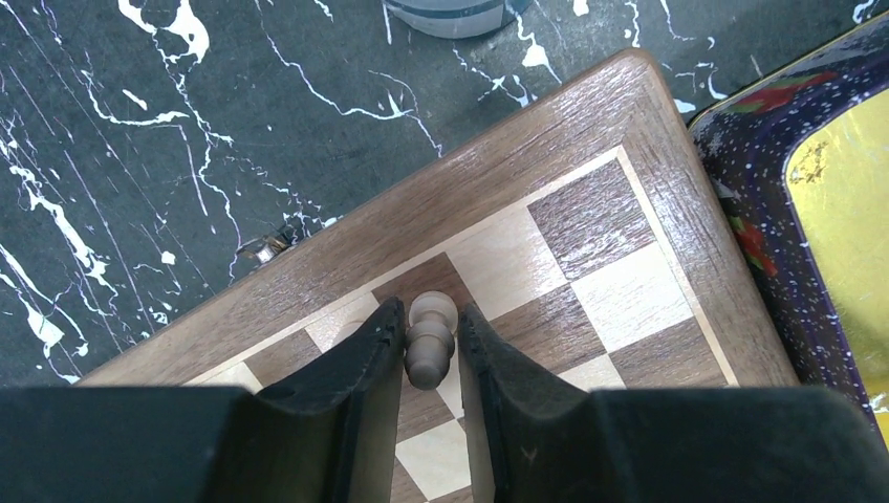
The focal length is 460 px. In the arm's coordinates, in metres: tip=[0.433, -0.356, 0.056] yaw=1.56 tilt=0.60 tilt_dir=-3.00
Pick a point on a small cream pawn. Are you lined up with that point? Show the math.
Small cream pawn: at (433, 308)
Going straight down, the gripper lands at: (429, 309)
Error right in the image: about 0.002 m
Error up in the image: about 0.001 m
Image right, in the arm's axes = (cos(yaw), sin(yaw)) = (cos(1.56), sin(1.56)) = (0.011, 1.000)
Image up, in the arm's axes = (-sin(yaw), cos(yaw)) = (-1.000, 0.011)
Move = error right * image right + error up * image up = 0.002 * (0.011, 1.000) + 0.001 * (-1.000, 0.011) = (-0.001, 0.002) m
Target = tip + move = (0.433, -0.356) + (-0.001, 0.002) = (0.432, -0.354) m
Distance to move = sqrt((-0.001)^2 + 0.002^2) = 0.002 m
Lined up (within 0.02 m)? 0.002 < 0.02, so yes
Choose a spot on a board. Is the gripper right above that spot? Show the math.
Board: at (560, 225)
Going straight down, the gripper lands at: (429, 309)
Error right in the image: about 0.042 m
Error up in the image: about 0.027 m
Image right, in the arm's axes = (cos(yaw), sin(yaw)) = (cos(1.56), sin(1.56)) = (0.011, 1.000)
Image up, in the arm's axes = (-sin(yaw), cos(yaw)) = (-1.000, 0.011)
Move = error right * image right + error up * image up = 0.042 * (0.011, 1.000) + 0.027 * (-1.000, 0.011) = (-0.027, 0.042) m
Target = tip + move = (0.433, -0.356) + (-0.027, 0.042) = (0.406, -0.314) m
Distance to move = sqrt((-0.027)^2 + 0.042^2) = 0.050 m
Lined up (within 0.02 m)? 0.050 >= 0.02, so no
